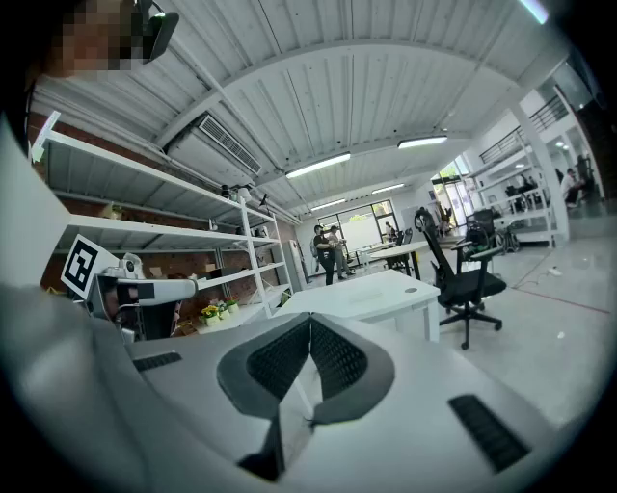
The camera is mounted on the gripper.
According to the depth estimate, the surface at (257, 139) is 1.90 metres from the camera.
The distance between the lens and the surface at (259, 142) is 2.02 metres.
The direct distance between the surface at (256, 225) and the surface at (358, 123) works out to 2.68 metres.
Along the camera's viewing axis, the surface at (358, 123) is 1.97 metres out.
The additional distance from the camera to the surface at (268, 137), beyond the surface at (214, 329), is 0.89 metres.
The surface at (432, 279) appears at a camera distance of 2.35 metres.
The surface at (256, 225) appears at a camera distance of 2.90 metres.
